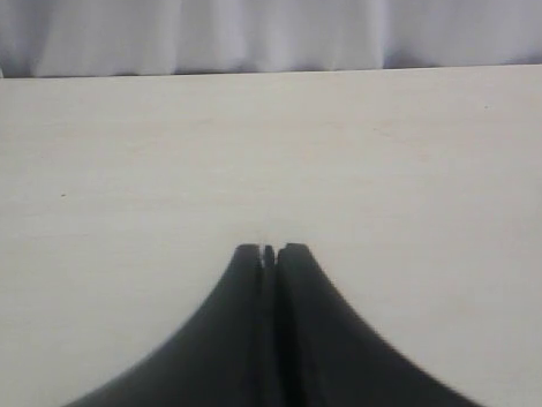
Is point (519, 246) at a shallower depth than point (279, 181)? Yes or no?
=> Yes
How far is point (44, 227) from point (158, 242)? A rough figure will do. Tell me briefly.
=> I'd say 9 cm.
Check: point (268, 246) nearer than 70 cm to camera? Yes or no?
=> Yes
Answer this for the image: point (44, 227) closer to the camera than point (135, 68)? Yes or no?
=> Yes
the camera and point (158, 242) more than 24 cm apart? Yes or no?
=> Yes
How far apart are point (135, 68) and point (519, 246) in real space, point to point? A rough figure will do. Tell me briefly.
=> They're about 46 cm apart.
What is the distance between the camera and point (300, 357)? A rough figure will do. Tell me briefly.
=> Approximately 8 cm.
